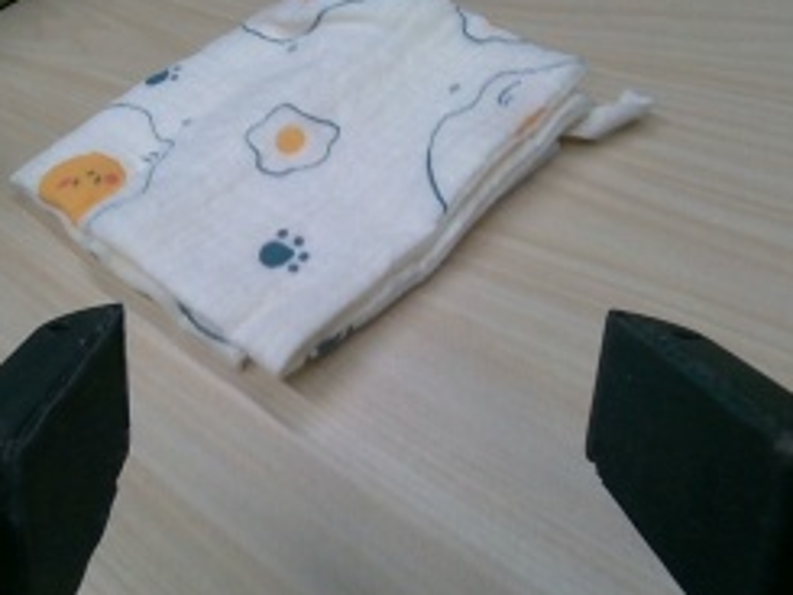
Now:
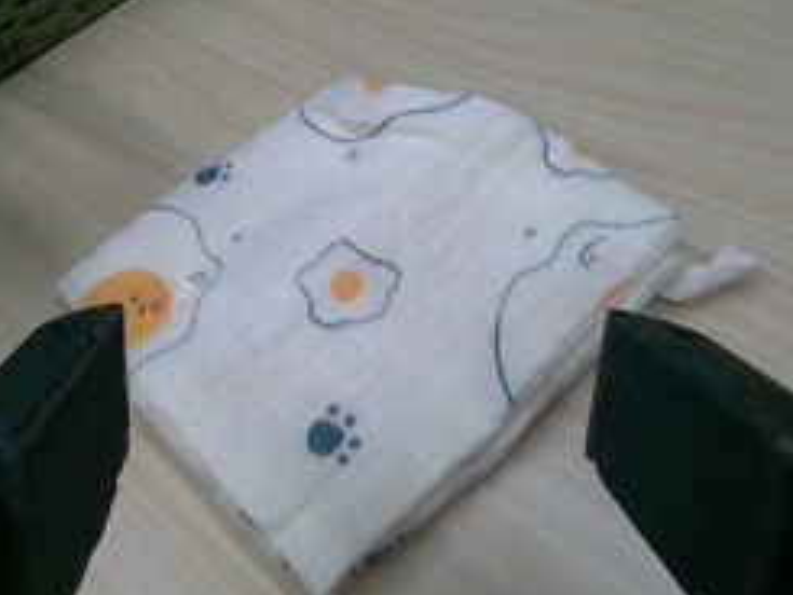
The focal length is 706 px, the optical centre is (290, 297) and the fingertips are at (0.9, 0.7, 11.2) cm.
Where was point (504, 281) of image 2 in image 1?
[432, 123]
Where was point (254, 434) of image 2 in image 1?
[208, 257]
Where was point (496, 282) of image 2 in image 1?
[426, 125]
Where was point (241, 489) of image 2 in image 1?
[197, 296]
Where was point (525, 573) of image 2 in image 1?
[467, 351]
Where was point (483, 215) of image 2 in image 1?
[412, 78]
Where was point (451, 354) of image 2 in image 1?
[388, 181]
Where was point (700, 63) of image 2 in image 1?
out of view
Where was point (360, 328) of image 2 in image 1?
[305, 173]
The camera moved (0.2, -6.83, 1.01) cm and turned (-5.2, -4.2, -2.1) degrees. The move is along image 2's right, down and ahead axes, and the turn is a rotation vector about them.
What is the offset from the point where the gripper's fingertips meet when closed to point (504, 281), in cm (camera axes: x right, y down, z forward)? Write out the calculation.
Match in image 1: (432, 123)
Lens distortion: small
Corrected for the turn = (432, 123) rotated by (5.2, 4.2, 2.1) degrees = (499, 56)
Shift in y = 56 − 281 = -225 px
Pixels from centre = 56 − 297 = -241 px
Depth = (focal length × move down − pixels from centre × move ahead) / shift = (706 × (-6.83) − (-241) × 1.01) / (-225) = (-4821.98 − (-243.41)) / (-225) = -4578.57 / (-225) = 20.3 cm
Right of the camera = (x − centre x) × depth / focal length = (504 − 290) × 20.3 / 706 = 6.2 cm
Down from the camera = (y − centre y) × depth / focal length = (281 − 297) × 20.3 / 706 = -0.5 cm
From the fingertips = (right, down, depth) − fingertips = (6.2, -0.5, 20.3) − (0.9, 0.7, 11.2) = (5.3, -1.2, 9.1) cm
Would the fingertips close on that exact spot? no
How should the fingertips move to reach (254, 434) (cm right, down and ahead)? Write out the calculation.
Match in image 1: (208, 257)
Lens distortion: small
Corrected for the turn = (208, 257) rotated by (5.2, 4.2, 2.1) degrees = (262, 191)
Shift in y = 191 − 434 = -243 px
Pixels from centre = 191 − 297 = -106 px
Depth = (focal length × move down − pixels from centre × move ahead) / shift = (706 × (-6.83) − (-106) × 1.01) / (-243) = (-4821.98 − (-107.06)) / (-243) = -4714.92 / (-243) = 19.4 cm
Right of the camera = (x − centre x) × depth / focal length = (254 − 290) × 19.4 / 706 = -1.0 cm
Down from the camera = (y − centre y) × depth / focal length = (434 − 297) × 19.4 / 706 = 3.8 cm
From the fingertips = (right, down, depth) − fingertips = (-1.0, 3.8, 19.4) − (0.9, 0.7, 11.2) = (-1.9, 3.1, 8.2) cm
Would the fingertips close on that exact spot? no
